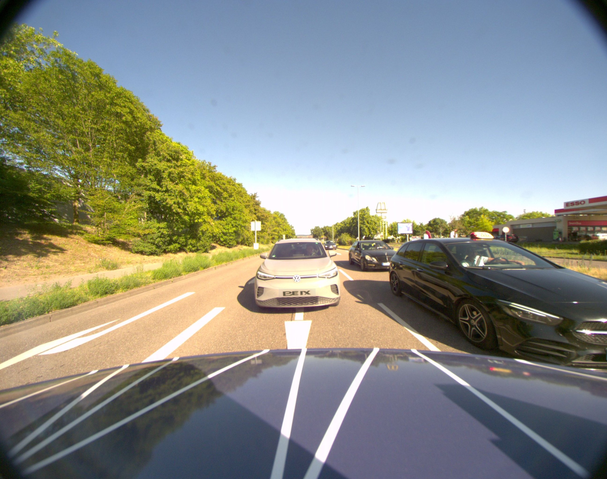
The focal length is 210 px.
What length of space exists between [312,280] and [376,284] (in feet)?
14.0

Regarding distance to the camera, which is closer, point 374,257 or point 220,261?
point 374,257

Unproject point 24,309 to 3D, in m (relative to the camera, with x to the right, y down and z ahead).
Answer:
(-5.64, 1.37, 4.29)

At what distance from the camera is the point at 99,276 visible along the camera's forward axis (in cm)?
950

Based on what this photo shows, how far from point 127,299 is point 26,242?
29.1 feet

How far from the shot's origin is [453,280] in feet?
11.1

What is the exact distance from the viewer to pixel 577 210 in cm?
3245

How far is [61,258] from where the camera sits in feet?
33.4

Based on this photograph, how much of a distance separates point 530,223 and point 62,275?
60378mm

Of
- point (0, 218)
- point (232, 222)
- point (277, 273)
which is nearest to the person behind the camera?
point (277, 273)

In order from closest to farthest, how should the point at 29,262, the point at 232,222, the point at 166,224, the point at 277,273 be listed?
the point at 277,273 → the point at 29,262 → the point at 166,224 → the point at 232,222

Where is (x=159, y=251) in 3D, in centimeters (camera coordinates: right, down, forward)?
(-1039, 68, 1525)

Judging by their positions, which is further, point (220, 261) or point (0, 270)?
point (220, 261)

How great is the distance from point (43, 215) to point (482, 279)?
58.2 ft

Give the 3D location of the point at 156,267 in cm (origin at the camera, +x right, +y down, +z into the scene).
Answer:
(-858, 151, 1235)

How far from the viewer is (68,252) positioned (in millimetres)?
10952

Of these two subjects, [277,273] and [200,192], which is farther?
[200,192]

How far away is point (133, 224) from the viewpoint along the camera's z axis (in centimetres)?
1637

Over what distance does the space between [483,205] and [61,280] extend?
8962 cm

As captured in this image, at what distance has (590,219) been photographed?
34.3 meters

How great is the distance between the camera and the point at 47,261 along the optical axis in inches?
374

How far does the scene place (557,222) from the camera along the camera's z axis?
114 feet

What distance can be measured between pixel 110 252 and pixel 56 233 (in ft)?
9.07
